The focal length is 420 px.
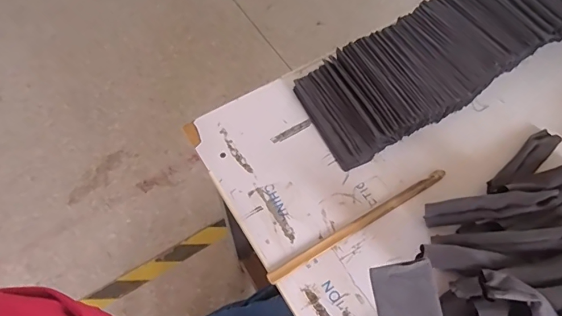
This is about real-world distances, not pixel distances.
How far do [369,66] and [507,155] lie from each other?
22.5 centimetres

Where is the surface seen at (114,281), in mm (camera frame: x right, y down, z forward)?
(-495, 365, 1247)

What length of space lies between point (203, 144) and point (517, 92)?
0.47m

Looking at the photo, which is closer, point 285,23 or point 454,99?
point 454,99

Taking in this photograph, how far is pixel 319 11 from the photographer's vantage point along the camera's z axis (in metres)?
1.81

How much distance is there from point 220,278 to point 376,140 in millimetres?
843

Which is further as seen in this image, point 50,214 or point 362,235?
point 50,214

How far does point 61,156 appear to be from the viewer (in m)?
1.46

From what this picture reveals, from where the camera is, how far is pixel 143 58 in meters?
1.69

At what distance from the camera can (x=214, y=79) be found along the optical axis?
1.63m

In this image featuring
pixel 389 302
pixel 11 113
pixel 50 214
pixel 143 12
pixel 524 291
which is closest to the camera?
pixel 389 302

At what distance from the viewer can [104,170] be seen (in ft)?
4.75

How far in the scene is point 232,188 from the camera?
550 millimetres

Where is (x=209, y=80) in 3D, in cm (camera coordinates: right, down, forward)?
(-27.9, -29.8, 162.7)

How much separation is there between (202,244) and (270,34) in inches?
37.94

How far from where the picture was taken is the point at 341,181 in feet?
1.83

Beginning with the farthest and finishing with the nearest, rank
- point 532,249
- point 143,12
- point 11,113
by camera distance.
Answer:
1. point 143,12
2. point 11,113
3. point 532,249

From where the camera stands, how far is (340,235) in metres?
0.52

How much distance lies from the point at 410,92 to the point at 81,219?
1.17 m

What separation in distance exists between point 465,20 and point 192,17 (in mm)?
1344

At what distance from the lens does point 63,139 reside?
146.7 cm

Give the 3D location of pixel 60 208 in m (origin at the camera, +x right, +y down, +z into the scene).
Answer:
(-0.713, 0.164, 1.356)

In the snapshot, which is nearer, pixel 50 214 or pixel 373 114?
pixel 373 114
